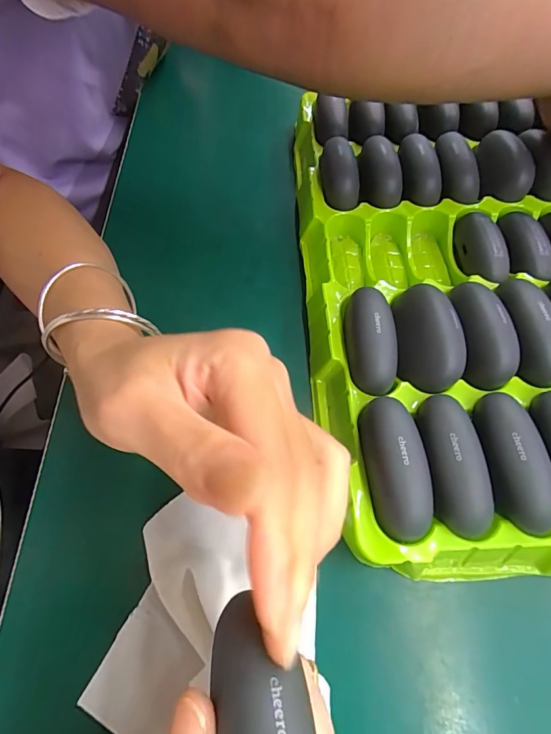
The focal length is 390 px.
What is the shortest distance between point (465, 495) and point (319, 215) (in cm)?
20.7

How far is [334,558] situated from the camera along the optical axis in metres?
0.199

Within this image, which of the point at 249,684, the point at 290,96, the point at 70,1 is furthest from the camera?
the point at 290,96

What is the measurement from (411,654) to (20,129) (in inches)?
21.24

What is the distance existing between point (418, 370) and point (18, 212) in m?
0.264

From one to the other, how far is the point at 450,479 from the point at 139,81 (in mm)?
474

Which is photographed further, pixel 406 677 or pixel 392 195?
pixel 392 195

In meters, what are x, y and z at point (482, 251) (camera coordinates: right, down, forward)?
(0.139, -0.077, 0.261)

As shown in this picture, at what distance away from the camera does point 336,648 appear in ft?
0.607

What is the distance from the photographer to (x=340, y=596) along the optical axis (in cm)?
19.3

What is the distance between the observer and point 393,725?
171 mm

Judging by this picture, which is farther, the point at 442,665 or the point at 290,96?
the point at 290,96

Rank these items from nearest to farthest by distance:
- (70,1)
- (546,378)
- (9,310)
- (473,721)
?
(473,721) → (546,378) → (70,1) → (9,310)

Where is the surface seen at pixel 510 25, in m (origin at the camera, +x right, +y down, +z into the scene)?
(0.117, -0.171, 0.193)

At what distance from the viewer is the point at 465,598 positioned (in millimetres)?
193

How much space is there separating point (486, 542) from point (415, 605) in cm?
4.7

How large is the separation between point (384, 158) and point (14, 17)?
0.316 metres

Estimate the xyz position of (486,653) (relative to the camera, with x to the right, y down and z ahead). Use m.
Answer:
(0.097, 0.132, 0.182)

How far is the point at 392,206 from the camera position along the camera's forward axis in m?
0.286

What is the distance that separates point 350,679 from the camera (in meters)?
0.180

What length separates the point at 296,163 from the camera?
1.138 feet

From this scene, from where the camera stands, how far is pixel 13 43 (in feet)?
1.094
